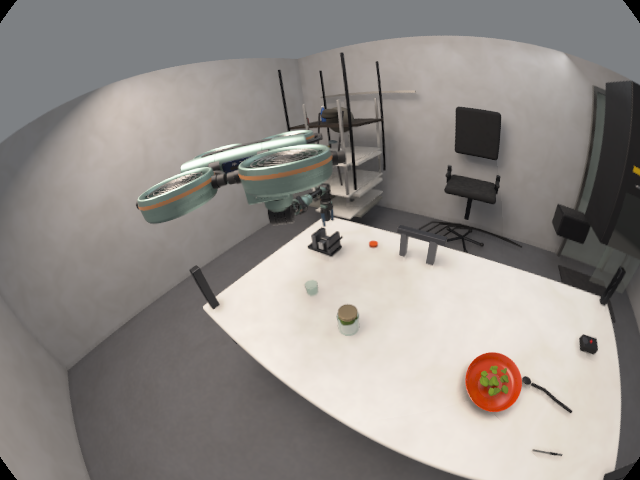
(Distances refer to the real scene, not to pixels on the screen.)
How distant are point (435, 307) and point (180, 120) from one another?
302.6 cm

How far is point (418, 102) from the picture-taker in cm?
248.3

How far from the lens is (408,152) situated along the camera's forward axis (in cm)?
296.7

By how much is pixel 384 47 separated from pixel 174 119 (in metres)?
2.805

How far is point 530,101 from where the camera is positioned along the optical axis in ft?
5.039

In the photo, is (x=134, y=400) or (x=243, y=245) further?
(x=243, y=245)

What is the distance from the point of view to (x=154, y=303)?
2.374 m

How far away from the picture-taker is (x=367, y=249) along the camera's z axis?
1583mm

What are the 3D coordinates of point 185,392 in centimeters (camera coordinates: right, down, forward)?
(-112.7, 127.8, 143.0)

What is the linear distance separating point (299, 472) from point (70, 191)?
10.162ft

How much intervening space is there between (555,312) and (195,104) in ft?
12.440

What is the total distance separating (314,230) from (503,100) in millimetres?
2681

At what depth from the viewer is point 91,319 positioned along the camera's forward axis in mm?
1692

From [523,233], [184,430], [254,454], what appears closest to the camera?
[254,454]

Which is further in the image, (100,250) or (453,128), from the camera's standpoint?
(453,128)

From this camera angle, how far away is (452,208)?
116.22 inches

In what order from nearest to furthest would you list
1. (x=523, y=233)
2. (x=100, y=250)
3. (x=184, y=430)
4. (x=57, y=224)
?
(x=184, y=430) < (x=57, y=224) < (x=100, y=250) < (x=523, y=233)

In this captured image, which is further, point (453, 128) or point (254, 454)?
point (453, 128)

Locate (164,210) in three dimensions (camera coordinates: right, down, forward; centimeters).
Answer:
(-38.3, -7.3, 48.3)

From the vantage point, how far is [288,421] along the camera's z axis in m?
1.258

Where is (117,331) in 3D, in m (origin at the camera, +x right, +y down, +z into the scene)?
(-2.524, 1.140, 1.965)

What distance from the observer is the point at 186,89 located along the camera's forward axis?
2034mm

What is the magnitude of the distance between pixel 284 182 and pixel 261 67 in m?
3.348
